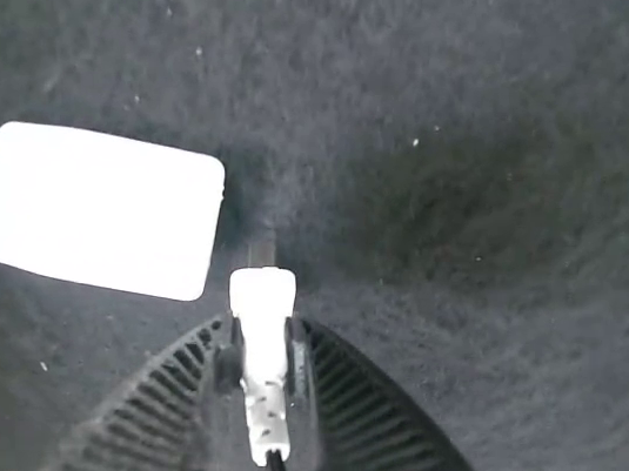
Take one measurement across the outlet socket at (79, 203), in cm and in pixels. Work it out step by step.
Actual size ≈ 3.3 cm
Edge pixels: (65, 279), (94, 132)
Size in pixels = √((94 - 65)² + (279 - 132)²) = 150 px
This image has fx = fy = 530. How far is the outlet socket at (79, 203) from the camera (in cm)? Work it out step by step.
Depth = focal length × actual size / size in pixels = 530 × 3.3 / 150 = 11.7 cm
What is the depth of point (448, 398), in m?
0.166
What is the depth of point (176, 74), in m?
0.106
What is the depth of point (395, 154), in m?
0.115
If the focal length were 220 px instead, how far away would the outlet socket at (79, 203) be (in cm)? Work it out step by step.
Depth = focal length × actual size / size in pixels = 220 × 3.3 / 150 = 4.8 cm
